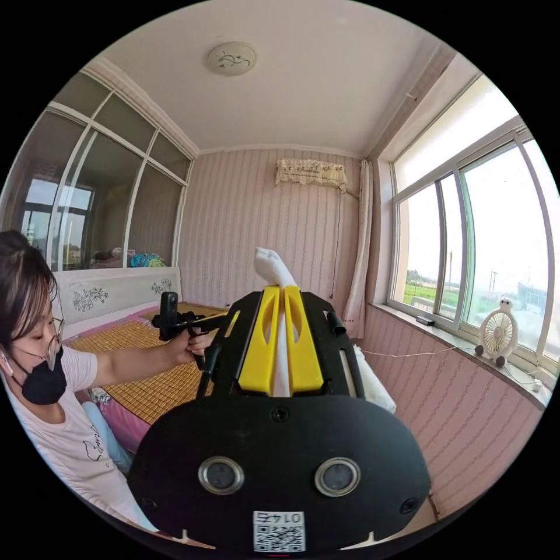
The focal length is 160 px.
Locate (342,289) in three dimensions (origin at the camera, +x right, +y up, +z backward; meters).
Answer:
(0.924, -0.048, -2.303)

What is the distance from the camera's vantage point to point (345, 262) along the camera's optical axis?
2.27 m

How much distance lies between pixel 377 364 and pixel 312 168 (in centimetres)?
271.8

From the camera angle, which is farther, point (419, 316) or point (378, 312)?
point (378, 312)

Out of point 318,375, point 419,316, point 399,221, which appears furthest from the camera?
point 399,221

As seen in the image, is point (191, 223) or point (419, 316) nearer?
point (419, 316)

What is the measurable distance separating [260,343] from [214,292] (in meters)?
2.51

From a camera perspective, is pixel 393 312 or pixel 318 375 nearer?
pixel 318 375

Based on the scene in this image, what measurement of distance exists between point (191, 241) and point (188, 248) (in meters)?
0.12

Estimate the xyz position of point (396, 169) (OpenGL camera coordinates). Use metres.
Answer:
(1.710, 1.695, -1.652)

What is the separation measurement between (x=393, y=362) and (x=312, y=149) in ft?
10.19

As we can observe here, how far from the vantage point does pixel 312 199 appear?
2183 mm

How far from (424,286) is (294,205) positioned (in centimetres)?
198.6

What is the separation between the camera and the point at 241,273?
2340 millimetres

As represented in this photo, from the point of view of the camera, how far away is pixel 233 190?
7.267 feet

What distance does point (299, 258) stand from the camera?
7.506 ft

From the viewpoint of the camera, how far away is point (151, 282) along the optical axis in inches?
70.48

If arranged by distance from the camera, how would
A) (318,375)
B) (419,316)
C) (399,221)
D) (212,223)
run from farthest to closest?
1. (212,223)
2. (399,221)
3. (419,316)
4. (318,375)

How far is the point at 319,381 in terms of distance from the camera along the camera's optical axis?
0.191 ft

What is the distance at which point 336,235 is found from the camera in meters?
2.23

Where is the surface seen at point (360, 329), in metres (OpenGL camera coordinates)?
(1.150, -0.616, -2.116)

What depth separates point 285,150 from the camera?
6.882 feet

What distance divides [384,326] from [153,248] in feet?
11.64
